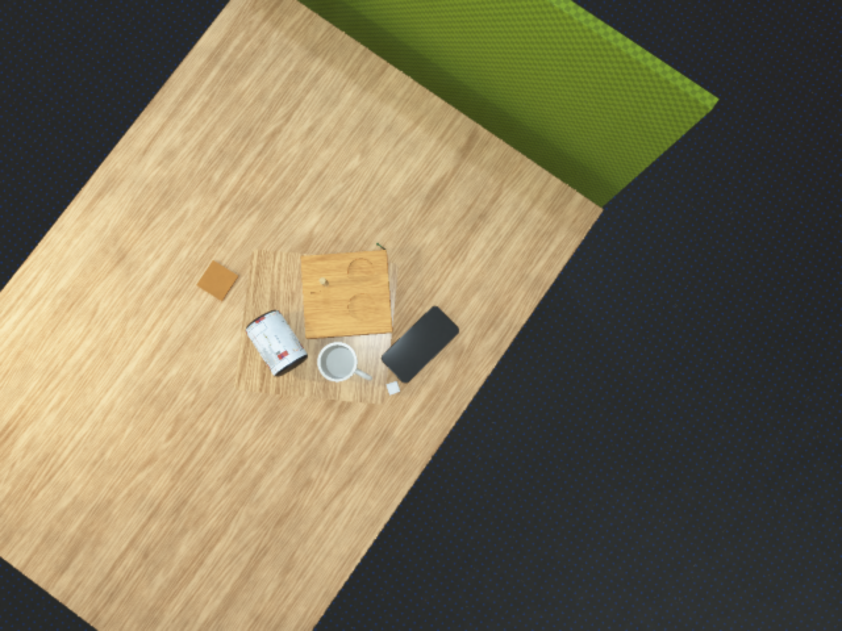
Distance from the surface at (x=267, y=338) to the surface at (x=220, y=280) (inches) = 7 inches
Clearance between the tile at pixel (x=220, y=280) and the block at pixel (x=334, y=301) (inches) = 5 inches
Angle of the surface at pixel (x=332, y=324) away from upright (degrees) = 90°
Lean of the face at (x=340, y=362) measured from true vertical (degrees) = 90°
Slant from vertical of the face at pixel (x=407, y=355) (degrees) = 90°
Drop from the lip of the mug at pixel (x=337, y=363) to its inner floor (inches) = 2 inches
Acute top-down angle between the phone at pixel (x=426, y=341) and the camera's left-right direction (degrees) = 44°
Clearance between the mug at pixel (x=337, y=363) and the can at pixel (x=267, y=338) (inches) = 1 inch
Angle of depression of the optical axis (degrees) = 84°
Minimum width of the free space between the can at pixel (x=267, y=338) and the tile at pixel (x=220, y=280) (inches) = 3 inches
